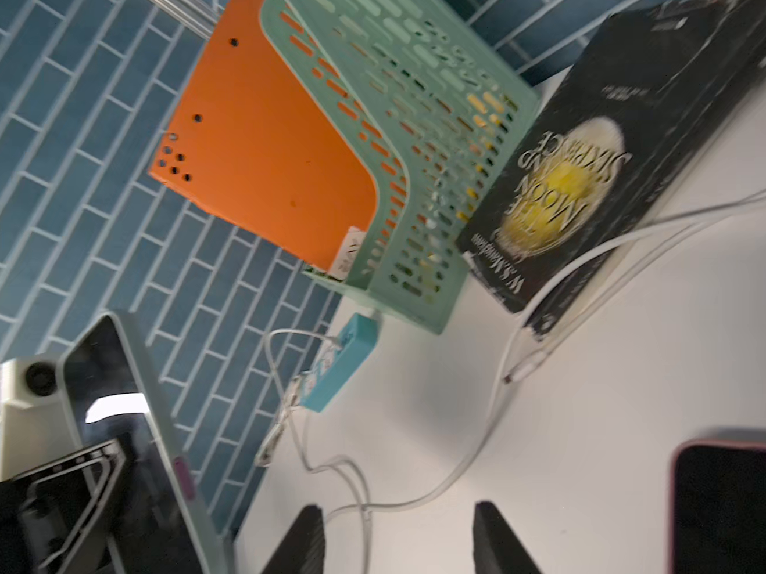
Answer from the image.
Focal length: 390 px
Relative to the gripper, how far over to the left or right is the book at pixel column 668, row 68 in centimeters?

17.3 cm right

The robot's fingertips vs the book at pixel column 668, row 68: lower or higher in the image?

lower

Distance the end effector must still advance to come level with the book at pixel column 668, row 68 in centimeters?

21.9 cm

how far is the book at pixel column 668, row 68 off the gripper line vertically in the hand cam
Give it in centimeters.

9.7 cm up

